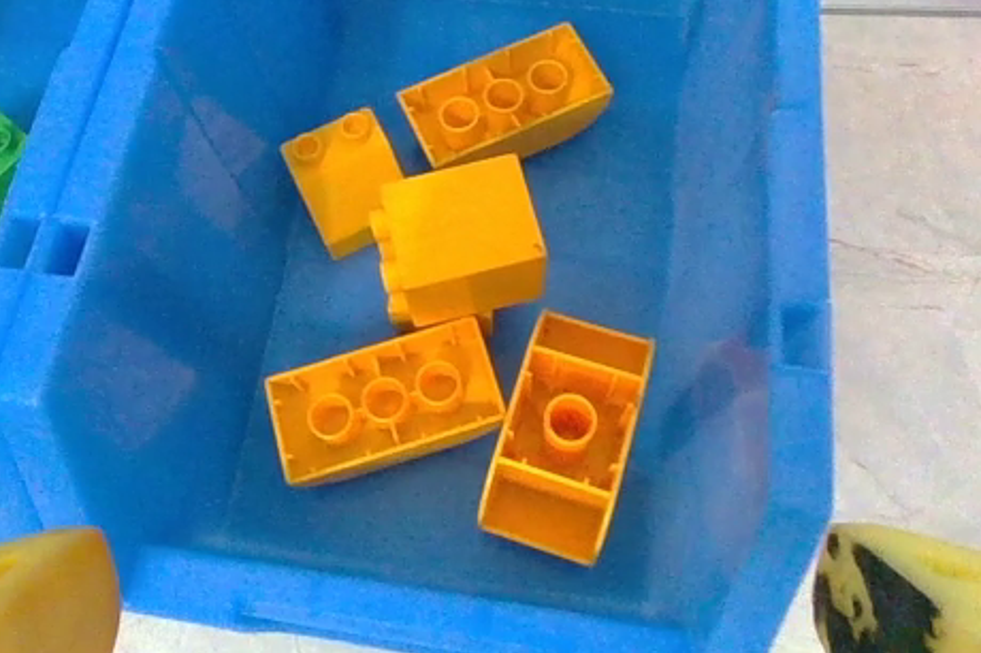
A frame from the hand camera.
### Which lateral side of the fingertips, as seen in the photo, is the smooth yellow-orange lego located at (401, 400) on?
Left

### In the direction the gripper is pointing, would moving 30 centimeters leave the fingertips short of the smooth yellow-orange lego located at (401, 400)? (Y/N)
N

